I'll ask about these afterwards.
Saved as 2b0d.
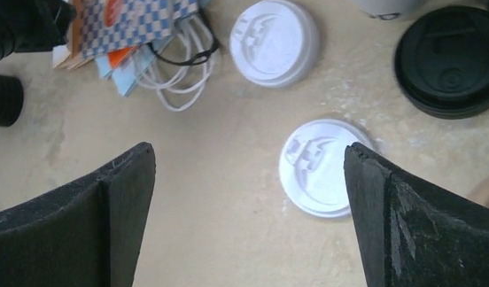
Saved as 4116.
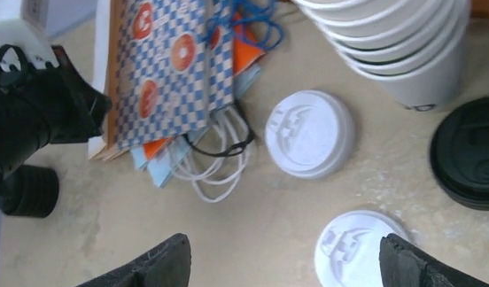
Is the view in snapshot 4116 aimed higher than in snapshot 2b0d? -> yes
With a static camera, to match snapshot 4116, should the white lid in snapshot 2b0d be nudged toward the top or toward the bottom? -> toward the bottom
